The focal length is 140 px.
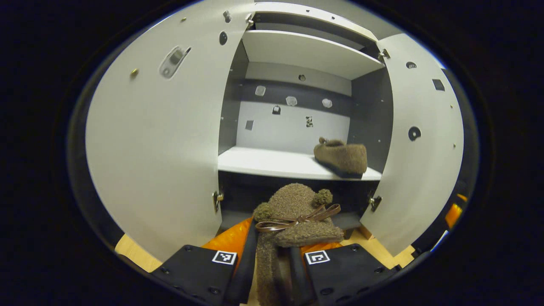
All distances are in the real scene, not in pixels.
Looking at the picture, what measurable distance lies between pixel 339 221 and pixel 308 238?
42.8cm

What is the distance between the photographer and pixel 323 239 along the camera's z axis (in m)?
0.082

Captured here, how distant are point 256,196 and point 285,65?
623 mm

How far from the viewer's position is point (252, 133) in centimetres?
55.8

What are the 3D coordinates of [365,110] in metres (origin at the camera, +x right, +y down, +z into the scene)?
(0.395, -0.207, 0.446)

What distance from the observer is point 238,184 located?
541 millimetres

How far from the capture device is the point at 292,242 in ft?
0.268

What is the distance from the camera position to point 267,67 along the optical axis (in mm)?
462

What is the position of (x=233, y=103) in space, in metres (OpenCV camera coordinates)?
(-0.125, -0.188, 0.410)

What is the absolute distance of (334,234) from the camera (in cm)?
8.3

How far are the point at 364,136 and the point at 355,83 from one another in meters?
0.293

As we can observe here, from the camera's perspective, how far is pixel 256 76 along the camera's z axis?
1.557 feet

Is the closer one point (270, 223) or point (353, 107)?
point (270, 223)

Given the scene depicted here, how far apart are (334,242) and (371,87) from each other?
2.014ft

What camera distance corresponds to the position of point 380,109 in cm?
36.2

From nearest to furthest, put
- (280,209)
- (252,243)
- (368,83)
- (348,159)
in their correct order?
1. (252,243)
2. (280,209)
3. (348,159)
4. (368,83)

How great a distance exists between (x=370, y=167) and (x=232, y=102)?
0.547 m

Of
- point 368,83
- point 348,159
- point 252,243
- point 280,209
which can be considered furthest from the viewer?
point 368,83

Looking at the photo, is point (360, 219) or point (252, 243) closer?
point (252, 243)

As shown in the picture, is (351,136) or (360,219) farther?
(351,136)

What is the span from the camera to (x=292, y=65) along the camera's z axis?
1.510ft

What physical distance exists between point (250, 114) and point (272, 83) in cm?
17.1

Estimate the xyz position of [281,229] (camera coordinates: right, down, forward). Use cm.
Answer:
(0.9, 7.4, 10.0)
